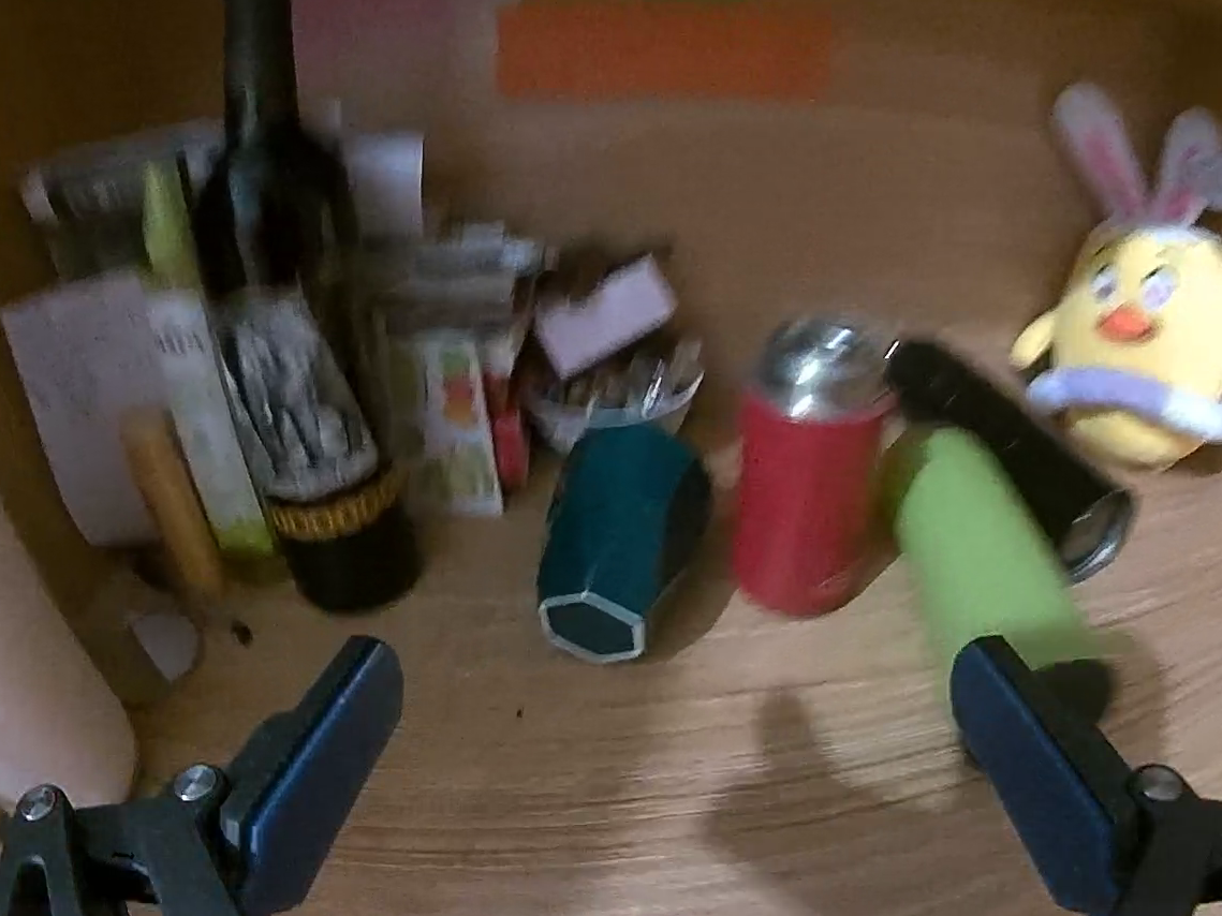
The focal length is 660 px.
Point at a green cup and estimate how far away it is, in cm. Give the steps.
Pixel: (632, 504)
Opposite edges: (572, 653), (662, 430)
Apparent size = sqrt((662 - 572)^2 + (653 - 430)^2) = 240 px
Real size: about 10.4 cm
Depth = focal length * real size / apparent size = 660 * 10.4 / 240 = 28.6 cm
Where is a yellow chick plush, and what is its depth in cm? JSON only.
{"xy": [1150, 335], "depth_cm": 34.3}
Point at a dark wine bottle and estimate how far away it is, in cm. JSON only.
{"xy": [275, 219], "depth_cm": 19.1}
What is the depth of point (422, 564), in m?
0.317
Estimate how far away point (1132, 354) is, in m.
0.352
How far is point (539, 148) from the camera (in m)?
0.360
